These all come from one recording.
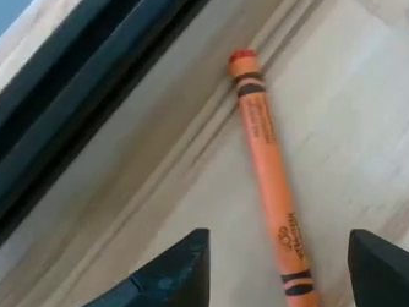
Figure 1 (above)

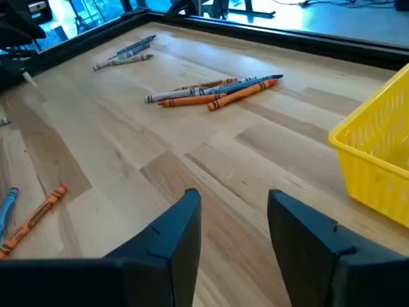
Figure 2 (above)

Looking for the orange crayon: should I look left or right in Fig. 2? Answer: left
